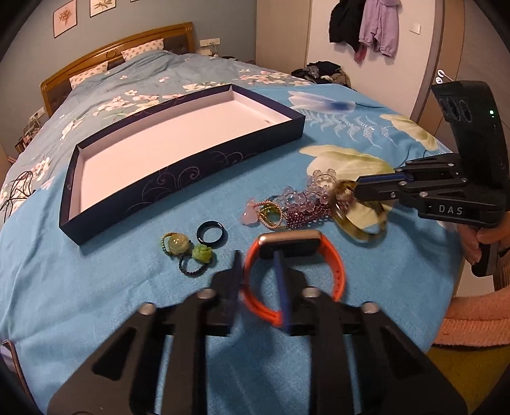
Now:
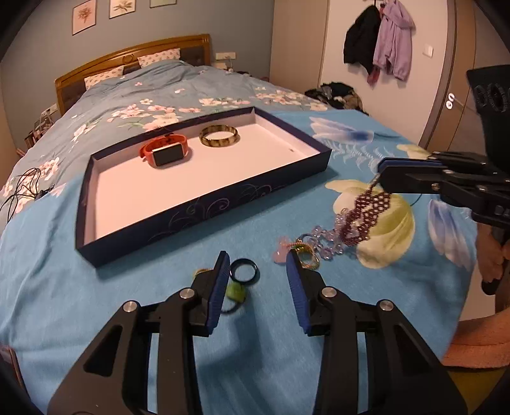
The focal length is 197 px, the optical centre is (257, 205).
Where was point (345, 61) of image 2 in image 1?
[331, 41]
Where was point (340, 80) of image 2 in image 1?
[327, 59]
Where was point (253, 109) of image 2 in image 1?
[231, 86]
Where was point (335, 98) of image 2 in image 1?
[322, 77]
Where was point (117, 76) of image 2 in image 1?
[102, 72]
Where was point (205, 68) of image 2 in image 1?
[189, 56]
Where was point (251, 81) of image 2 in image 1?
[236, 64]
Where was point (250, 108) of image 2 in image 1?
[227, 86]
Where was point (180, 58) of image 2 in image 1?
[164, 48]
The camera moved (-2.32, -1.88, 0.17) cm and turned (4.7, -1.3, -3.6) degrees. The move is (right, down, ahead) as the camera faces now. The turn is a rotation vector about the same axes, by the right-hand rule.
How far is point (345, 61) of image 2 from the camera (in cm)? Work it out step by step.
In image 1: (331, 41)
Lens distortion: too large to triangulate
Depth ~ 124.7 cm
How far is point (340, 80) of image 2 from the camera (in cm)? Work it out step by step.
In image 1: (327, 59)
Lens distortion: too large to triangulate
Depth ~ 147.8 cm
